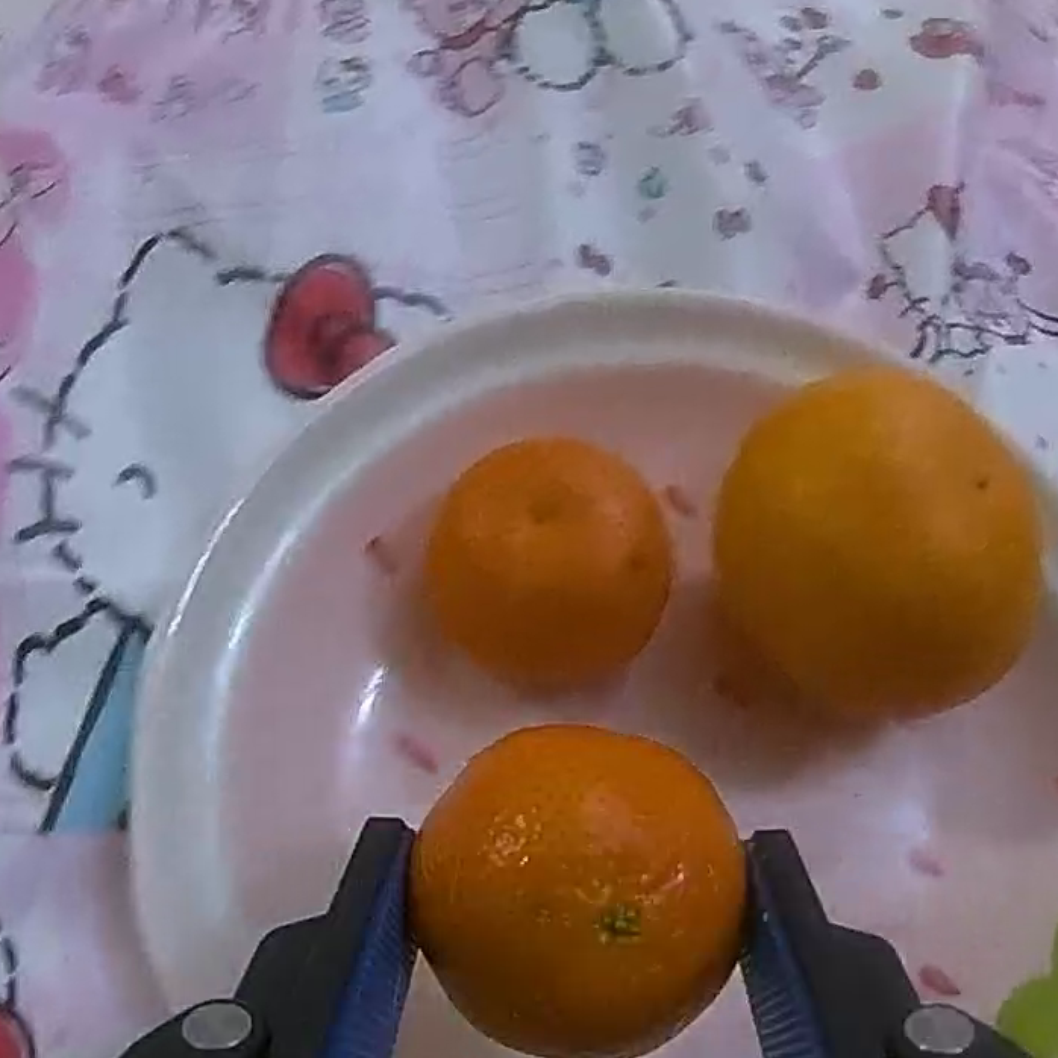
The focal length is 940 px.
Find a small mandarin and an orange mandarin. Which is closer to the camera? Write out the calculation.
Small mandarin: at (547, 561), depth: about 15.6 cm
Orange mandarin: at (578, 895), depth: about 9.8 cm
Comparison: 9.8 < 15.6
Answer: orange mandarin
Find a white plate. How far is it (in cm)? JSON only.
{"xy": [206, 705], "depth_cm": 14.8}
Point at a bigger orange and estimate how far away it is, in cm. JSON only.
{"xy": [876, 538], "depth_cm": 14.8}
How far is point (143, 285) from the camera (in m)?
0.187
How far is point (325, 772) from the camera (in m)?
0.162
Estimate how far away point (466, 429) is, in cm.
18.0
